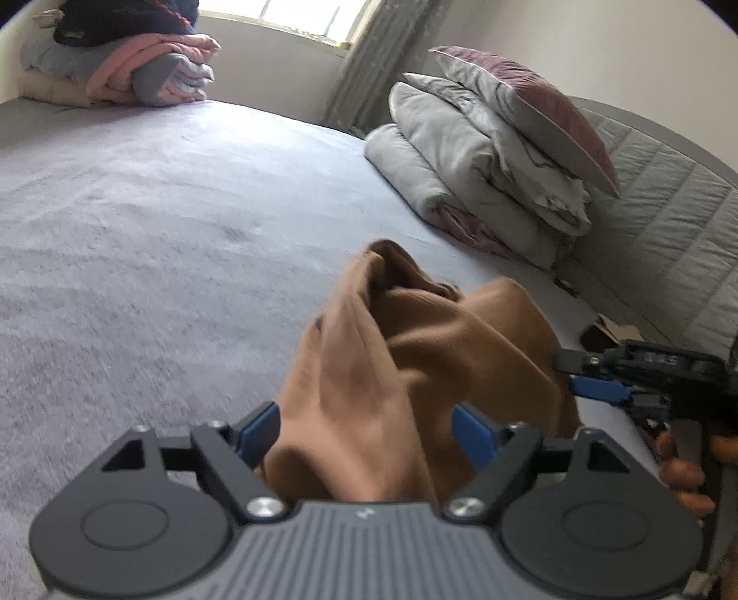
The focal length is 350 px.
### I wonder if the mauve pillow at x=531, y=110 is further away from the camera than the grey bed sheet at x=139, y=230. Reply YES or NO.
YES.

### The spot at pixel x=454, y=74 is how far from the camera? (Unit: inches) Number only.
30.9

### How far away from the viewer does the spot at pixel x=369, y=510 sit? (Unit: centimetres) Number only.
6.0

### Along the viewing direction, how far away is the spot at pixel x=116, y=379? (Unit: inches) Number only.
7.4

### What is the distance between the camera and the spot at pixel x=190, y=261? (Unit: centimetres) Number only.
31.6

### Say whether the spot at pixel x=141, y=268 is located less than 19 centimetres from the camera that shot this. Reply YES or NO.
NO.

